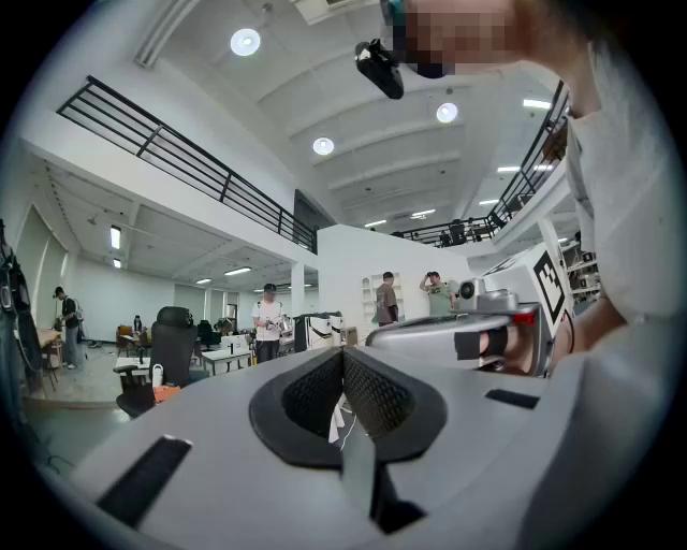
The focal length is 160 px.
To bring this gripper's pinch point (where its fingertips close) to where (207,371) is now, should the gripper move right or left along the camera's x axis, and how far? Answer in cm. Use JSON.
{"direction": "left", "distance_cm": 147.0}

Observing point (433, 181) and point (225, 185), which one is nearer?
point (225, 185)

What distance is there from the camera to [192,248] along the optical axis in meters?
2.75

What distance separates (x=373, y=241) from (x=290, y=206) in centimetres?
248.8

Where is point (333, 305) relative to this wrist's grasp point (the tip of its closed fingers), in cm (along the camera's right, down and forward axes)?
(-23.4, 86.7, 413.7)

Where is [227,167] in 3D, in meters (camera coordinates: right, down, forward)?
(-2.080, -1.891, 2.276)

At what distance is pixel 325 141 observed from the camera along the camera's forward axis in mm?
3298

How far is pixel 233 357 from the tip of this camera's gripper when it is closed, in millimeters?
2667

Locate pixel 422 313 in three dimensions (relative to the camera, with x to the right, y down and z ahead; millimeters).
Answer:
(1874, 980, 3478)

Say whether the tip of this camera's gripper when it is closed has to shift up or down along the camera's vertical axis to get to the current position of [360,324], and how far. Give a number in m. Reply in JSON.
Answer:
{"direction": "down", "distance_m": 1.278}

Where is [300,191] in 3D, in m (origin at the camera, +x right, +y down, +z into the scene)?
(-1.456, -2.776, 5.241)

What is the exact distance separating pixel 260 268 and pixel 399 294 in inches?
156.69

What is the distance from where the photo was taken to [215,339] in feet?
13.09

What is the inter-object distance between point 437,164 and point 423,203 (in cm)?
222.7

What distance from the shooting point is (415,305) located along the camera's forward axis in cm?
357.2

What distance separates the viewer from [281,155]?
371.1 cm

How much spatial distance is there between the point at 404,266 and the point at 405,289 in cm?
57.4

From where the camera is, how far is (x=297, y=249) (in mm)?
3943

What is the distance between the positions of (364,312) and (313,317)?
1.40 meters

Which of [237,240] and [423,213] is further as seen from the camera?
[423,213]

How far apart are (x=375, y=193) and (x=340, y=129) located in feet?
10.24

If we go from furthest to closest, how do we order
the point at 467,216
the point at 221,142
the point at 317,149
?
the point at 467,216 > the point at 317,149 > the point at 221,142

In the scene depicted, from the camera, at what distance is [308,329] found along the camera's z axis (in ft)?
9.95

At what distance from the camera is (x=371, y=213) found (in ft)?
25.02

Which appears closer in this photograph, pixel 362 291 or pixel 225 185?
pixel 225 185

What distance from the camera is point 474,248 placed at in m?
4.98

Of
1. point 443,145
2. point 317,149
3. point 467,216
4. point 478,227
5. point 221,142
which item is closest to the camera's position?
point 221,142
